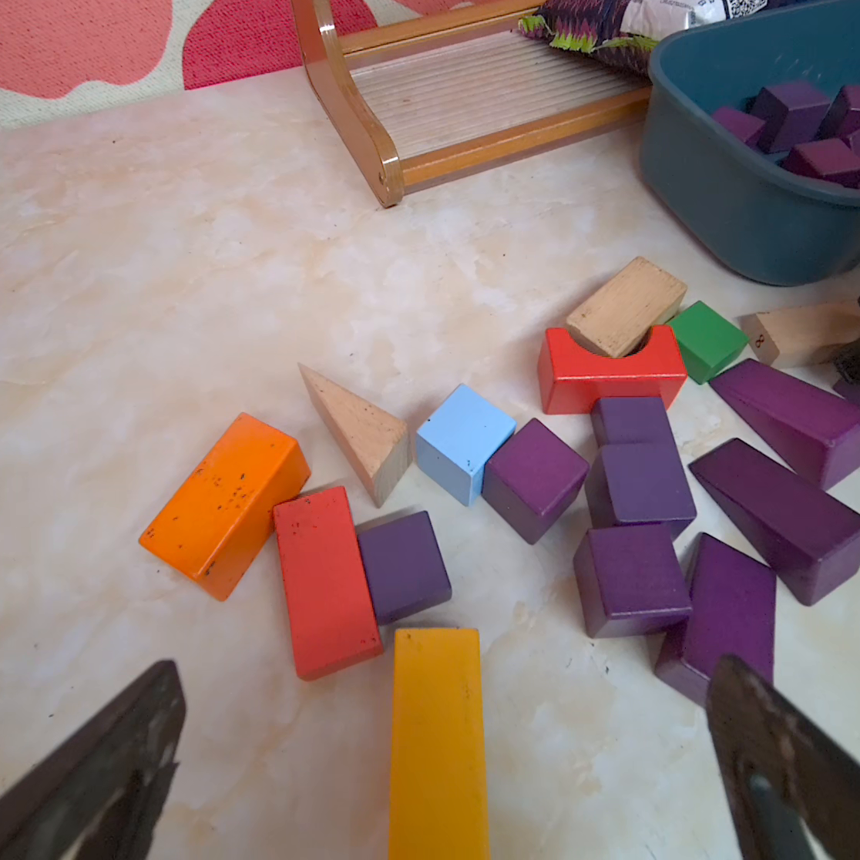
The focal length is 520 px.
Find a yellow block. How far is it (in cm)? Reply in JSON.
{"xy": [440, 777], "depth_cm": 15.6}
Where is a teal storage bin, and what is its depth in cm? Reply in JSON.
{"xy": [789, 229], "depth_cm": 25.2}
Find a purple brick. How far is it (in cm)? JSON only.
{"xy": [810, 537], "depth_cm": 19.2}
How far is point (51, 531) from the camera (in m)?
0.219
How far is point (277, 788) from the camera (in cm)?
16.9
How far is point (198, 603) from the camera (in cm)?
20.2
